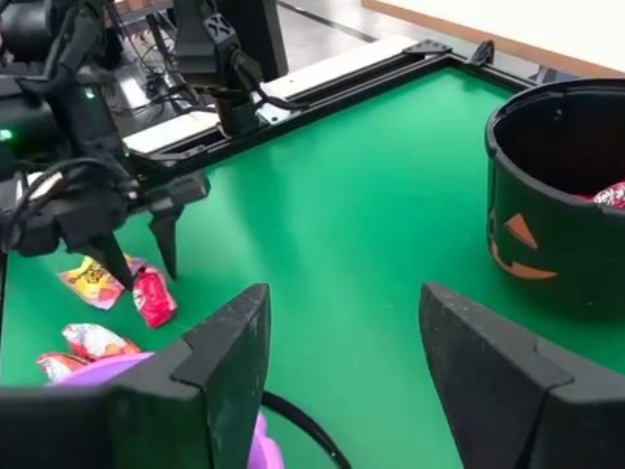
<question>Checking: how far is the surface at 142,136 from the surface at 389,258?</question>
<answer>49.0 cm.</answer>
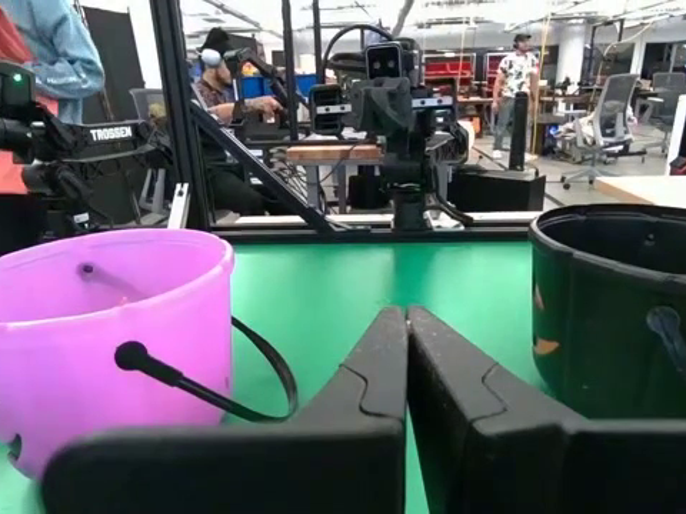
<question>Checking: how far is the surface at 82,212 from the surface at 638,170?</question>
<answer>488.9 cm.</answer>
